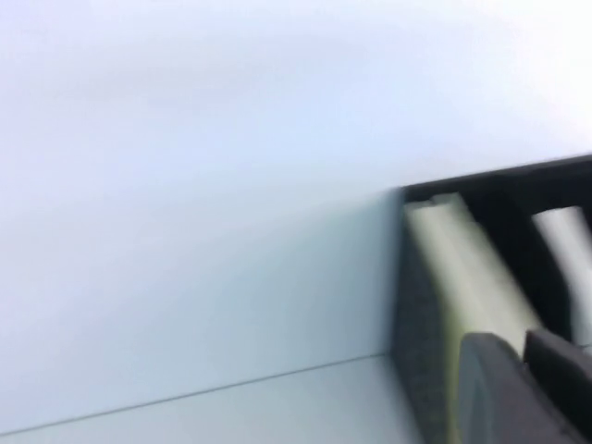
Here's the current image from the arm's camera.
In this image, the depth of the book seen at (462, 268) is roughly 36.3cm.
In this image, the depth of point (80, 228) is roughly 37.0cm.
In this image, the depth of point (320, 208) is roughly 41.1cm.
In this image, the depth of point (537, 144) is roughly 41.3cm.
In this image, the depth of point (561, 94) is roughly 38.4cm.
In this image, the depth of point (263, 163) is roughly 36.4cm.
